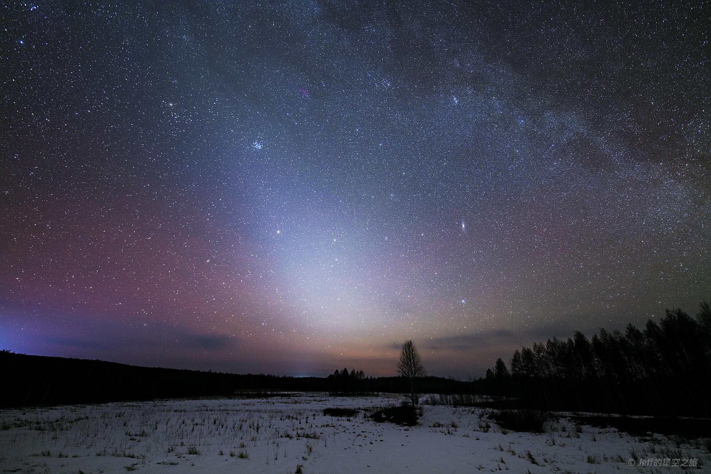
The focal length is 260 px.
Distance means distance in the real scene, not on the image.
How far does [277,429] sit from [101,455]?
1077cm

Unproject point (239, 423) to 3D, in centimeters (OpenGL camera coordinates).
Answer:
(-970, -1552, -2175)

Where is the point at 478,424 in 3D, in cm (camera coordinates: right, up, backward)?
(1123, -1708, -2380)

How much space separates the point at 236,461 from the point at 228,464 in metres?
0.60

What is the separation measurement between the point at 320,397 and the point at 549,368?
58006 mm

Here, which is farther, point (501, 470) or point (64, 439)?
point (64, 439)

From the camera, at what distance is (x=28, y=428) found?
55.1ft

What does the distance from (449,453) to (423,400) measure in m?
51.1

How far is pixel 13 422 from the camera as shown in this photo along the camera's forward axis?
19.1 meters

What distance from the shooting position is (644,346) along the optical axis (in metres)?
48.5

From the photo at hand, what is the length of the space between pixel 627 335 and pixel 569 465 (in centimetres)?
6174

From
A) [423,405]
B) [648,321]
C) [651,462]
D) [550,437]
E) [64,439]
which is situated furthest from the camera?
[648,321]

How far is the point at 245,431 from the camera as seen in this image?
1781 cm

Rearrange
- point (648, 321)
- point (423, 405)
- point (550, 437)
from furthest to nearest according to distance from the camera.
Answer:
point (648, 321) → point (423, 405) → point (550, 437)

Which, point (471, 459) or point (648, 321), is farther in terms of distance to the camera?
point (648, 321)

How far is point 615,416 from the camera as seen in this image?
27.0 m

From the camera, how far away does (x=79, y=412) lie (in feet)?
98.0

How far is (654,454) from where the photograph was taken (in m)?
13.1

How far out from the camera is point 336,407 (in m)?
39.2

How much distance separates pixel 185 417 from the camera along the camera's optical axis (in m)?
25.8

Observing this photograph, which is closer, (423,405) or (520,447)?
(520,447)

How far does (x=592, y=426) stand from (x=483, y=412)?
31.7 feet

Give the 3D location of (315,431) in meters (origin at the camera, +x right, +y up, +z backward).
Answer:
(-2.79, -13.55, -18.19)
